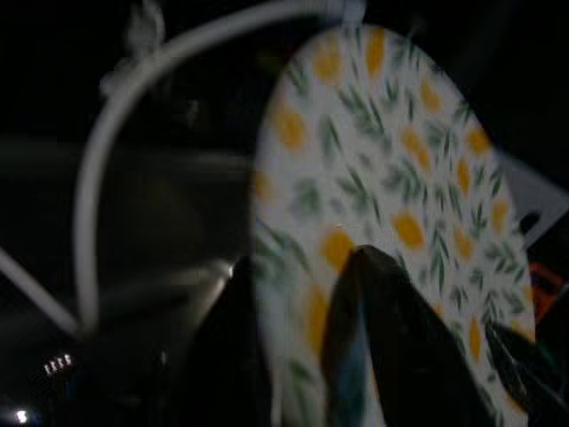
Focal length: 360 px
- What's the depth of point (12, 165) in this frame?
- 28.8 cm
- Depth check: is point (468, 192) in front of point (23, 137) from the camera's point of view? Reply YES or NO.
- YES
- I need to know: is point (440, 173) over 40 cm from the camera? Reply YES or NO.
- NO
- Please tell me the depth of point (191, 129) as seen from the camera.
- 45.1 cm
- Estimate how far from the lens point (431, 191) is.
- 15.9 cm
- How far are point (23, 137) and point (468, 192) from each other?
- 33.0 cm
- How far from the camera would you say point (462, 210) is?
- 17.5 cm
